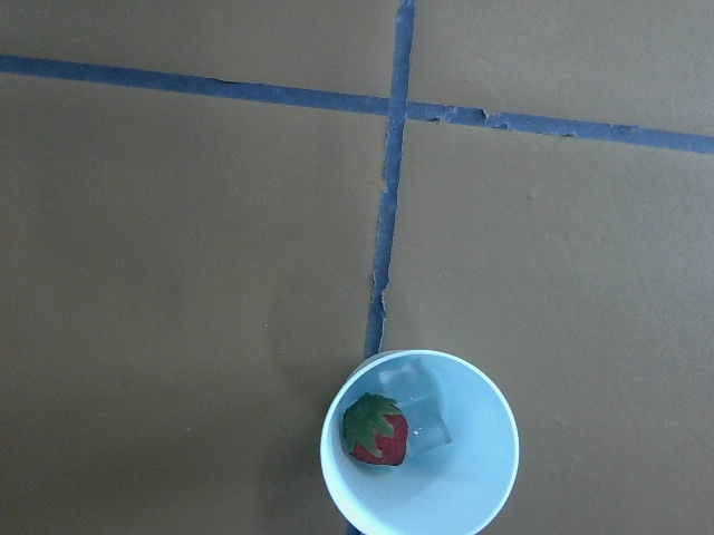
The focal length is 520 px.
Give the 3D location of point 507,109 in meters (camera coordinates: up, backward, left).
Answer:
(0.091, -0.292, -0.084)

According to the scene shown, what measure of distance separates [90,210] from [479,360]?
0.228 m

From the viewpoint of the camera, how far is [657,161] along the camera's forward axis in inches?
11.58

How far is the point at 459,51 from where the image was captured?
0.292 meters

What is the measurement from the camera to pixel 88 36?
285 millimetres

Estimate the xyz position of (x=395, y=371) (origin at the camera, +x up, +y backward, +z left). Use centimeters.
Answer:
(-5.4, -27.6, -2.0)

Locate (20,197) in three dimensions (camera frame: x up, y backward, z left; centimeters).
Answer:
(4.0, -28.1, 18.3)

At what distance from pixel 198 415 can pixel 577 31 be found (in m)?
0.302

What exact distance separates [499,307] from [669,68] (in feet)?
0.556

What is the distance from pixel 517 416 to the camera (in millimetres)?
287

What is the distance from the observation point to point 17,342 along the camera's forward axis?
0.279 metres

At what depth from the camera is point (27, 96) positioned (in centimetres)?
28.3

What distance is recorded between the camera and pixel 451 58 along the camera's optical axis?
0.957 feet

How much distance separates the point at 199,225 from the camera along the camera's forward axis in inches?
11.20

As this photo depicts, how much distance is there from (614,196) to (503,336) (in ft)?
0.331

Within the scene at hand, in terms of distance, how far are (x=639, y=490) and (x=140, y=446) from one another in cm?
27.6

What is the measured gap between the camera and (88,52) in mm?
285

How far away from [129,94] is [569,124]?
0.245 meters
